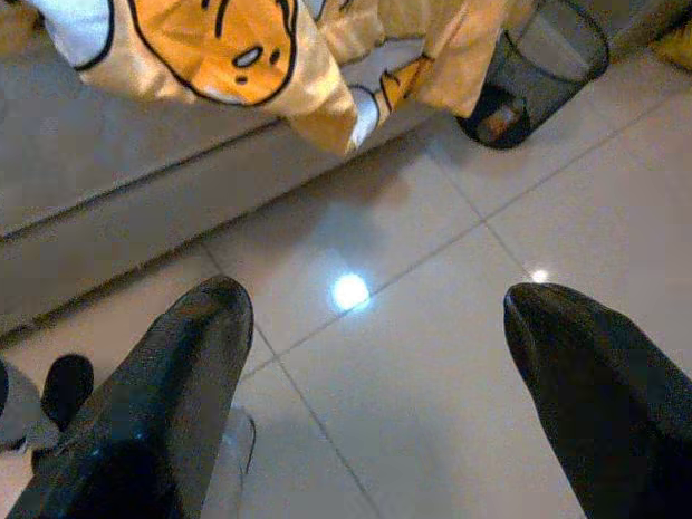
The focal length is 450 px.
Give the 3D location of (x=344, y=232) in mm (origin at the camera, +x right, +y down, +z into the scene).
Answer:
(-4, -51, 875)

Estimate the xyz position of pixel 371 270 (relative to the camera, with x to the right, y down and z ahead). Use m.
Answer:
(0.047, 0.022, 0.859)

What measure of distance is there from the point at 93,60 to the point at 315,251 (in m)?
0.56

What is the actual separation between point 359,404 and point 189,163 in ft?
1.56

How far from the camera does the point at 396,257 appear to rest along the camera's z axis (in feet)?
2.88

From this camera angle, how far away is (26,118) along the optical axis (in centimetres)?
38.0

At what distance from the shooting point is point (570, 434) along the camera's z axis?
0.263ft

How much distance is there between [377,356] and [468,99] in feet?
1.51

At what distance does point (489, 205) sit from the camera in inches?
37.61

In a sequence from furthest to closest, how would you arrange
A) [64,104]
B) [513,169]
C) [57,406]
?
[513,169] → [57,406] → [64,104]

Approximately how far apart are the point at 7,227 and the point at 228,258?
1.212 ft

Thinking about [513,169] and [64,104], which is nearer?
[64,104]

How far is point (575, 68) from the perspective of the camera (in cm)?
100.9

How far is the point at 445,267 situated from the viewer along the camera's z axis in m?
0.89

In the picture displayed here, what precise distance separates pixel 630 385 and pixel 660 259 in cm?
112.2

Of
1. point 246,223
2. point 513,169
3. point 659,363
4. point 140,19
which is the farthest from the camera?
point 513,169

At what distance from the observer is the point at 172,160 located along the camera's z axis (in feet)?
1.75

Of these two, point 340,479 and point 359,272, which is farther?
point 359,272

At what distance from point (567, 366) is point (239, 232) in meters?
0.79

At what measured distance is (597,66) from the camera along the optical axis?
835 mm

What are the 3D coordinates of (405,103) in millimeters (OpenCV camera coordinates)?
(99, -260, 750)

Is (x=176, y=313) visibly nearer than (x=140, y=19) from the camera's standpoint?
Yes

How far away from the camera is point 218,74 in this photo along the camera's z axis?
363mm
